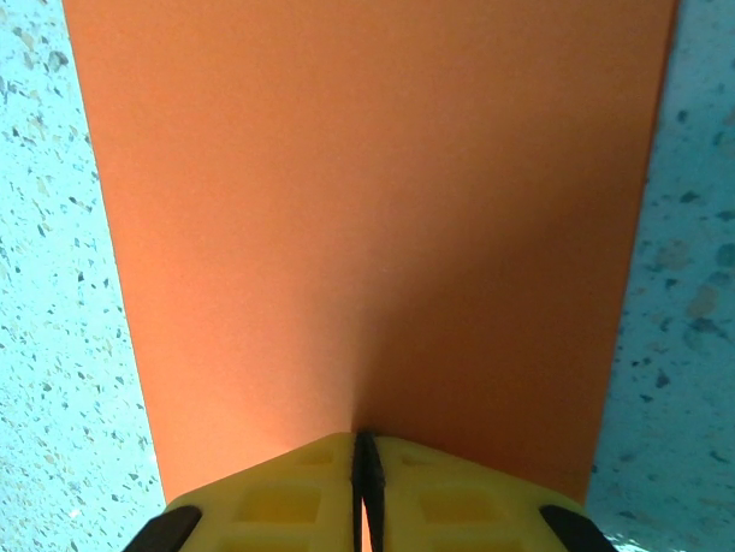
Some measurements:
How far away does the orange paper @ 374,193 sit from the point where this was shot, in inches? Reply in plain English.
Close to 2.9 inches.
Farther one, point 538,409 or point 28,322? Reply in plain English.
Point 28,322 is more distant.
Based on this photo, what's the distance between the orange paper @ 374,193 and point 426,219, in inches? Reply in plain English.
Around 0.4 inches, point to point.
From the camera, how far is point 515,397, in inches? Reply in plain English.
2.9 inches, roughly.
From where this photo was taken, how far away is point 172,87, in inches? Reply in plain English.
Point 172,87 sits about 3.3 inches away.
